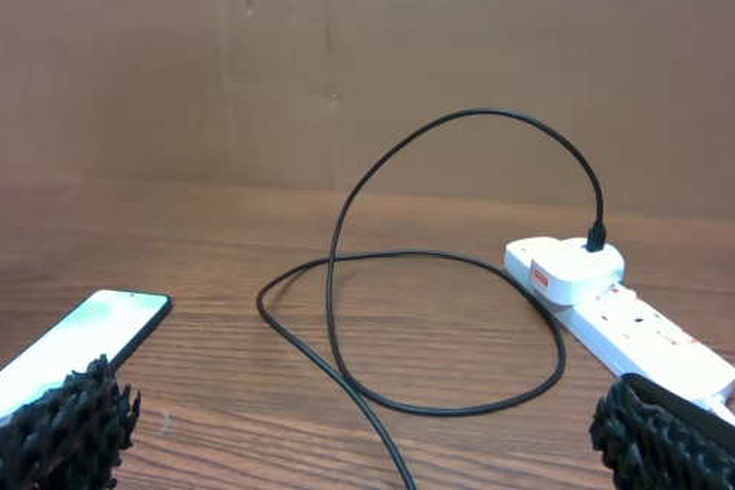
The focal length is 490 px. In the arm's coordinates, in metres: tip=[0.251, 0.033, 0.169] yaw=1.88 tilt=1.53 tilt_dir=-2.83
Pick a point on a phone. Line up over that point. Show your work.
Phone: pixel (51, 363)
Spot straight below the gripper: below the image
Error right in the image ≈ -0.236 m
Error up in the image ≈ 0.192 m
Image right, in the arm's axes = (cos(yaw), sin(yaw)) = (cos(1.88), sin(1.88)) = (-0.304, 0.953)
Image up, in the arm's axes = (-sin(yaw), cos(yaw)) = (-0.953, -0.304)
Move = error right · image right + error up · image up = -0.236 · (-0.304, 0.953) + 0.192 · (-0.953, -0.304) = (-0.111, -0.283) m
Target = tip + move = (0.251, 0.033) + (-0.111, -0.283) = (0.140, -0.250) m
Distance to move = √((-0.111)² + (-0.283)²) = 0.304 m
Lined up before moving (within 0.02 m)? 0.304 ≥ 0.02, so no
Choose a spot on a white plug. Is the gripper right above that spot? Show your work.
White plug: pixel (571, 267)
Spot straight below the gripper: below the image
Error right in the image ≈ 0.149 m
Error up in the image ≈ 0.250 m
Image right, in the arm's axes = (cos(yaw), sin(yaw)) = (cos(1.88), sin(1.88)) = (-0.304, 0.953)
Image up, in the arm's axes = (-sin(yaw), cos(yaw)) = (-0.953, -0.304)
Move = error right · image right + error up · image up = 0.149 · (-0.304, 0.953) + 0.250 · (-0.953, -0.304) = (-0.284, 0.066) m
Target = tip + move = (0.251, 0.033) + (-0.284, 0.066) = (-0.033, 0.099) m
Distance to move = √((-0.284)² + 0.066²) = 0.292 m
Lined up (within 0.02 m)? 0.292 ≥ 0.02, so no
